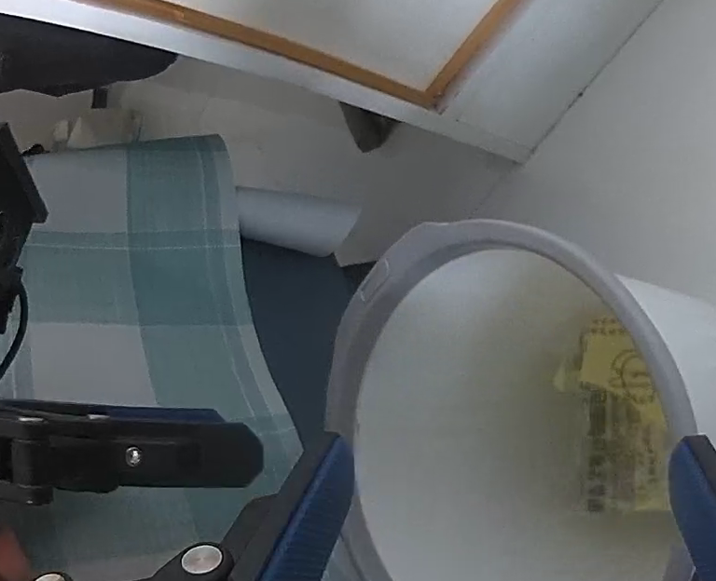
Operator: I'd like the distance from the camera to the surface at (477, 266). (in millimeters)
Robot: 268
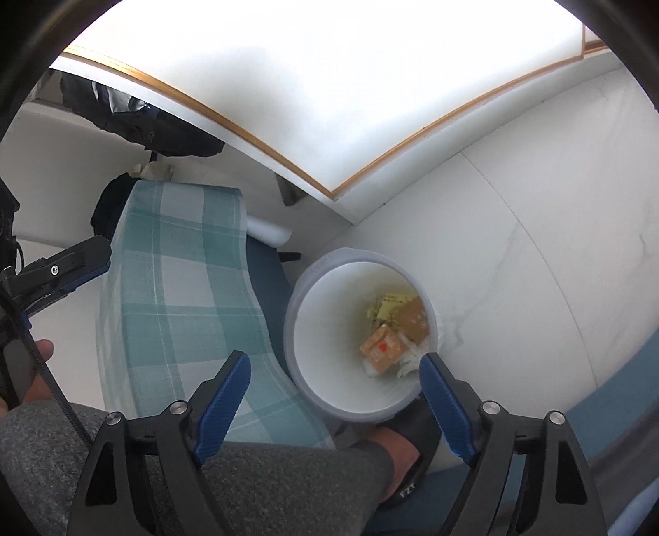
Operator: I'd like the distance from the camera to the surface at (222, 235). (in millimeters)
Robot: 375
